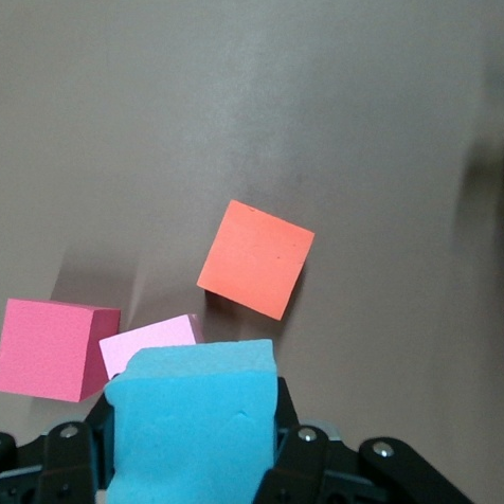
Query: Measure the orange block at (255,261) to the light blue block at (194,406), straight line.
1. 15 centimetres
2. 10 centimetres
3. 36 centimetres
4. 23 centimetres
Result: 1.
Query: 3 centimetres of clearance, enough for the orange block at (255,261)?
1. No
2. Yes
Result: 1.
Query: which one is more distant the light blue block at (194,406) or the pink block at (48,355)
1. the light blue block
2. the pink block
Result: 2.
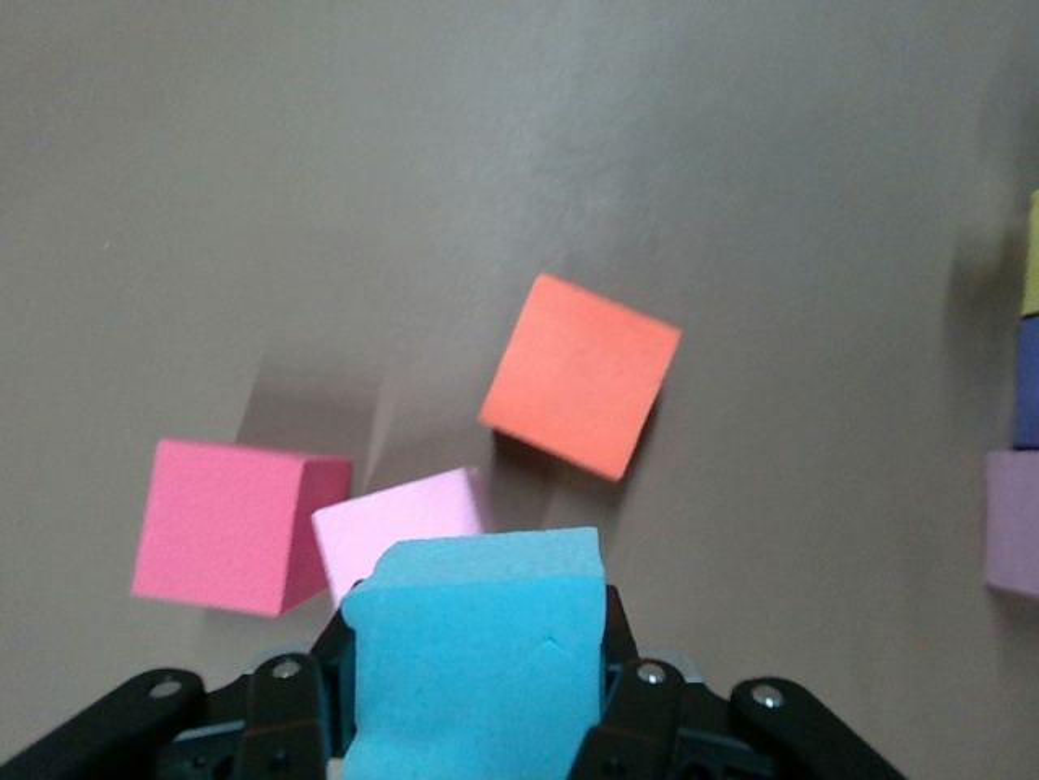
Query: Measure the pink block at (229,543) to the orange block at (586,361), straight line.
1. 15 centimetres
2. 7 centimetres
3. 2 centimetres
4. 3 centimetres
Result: 1.
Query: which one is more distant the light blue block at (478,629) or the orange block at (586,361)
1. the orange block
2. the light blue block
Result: 1.
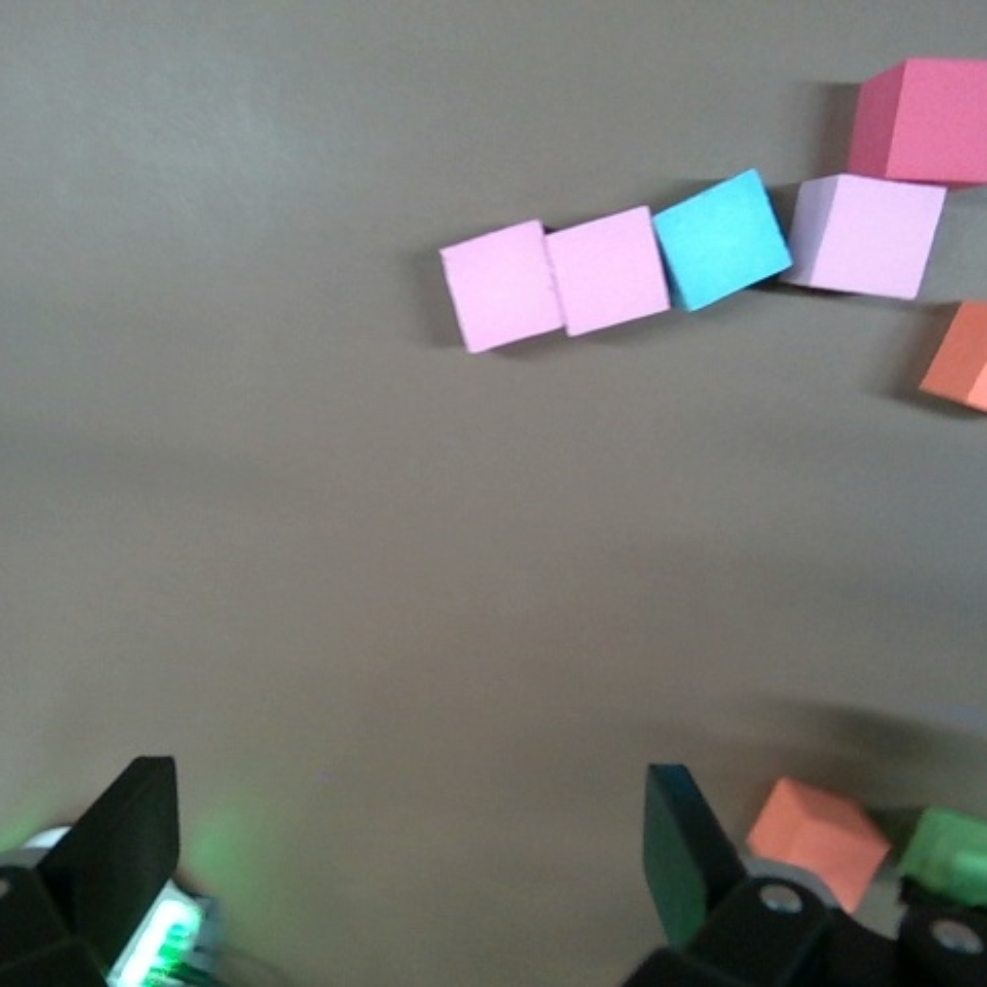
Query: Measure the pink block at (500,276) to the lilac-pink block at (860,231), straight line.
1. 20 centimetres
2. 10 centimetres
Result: 1.
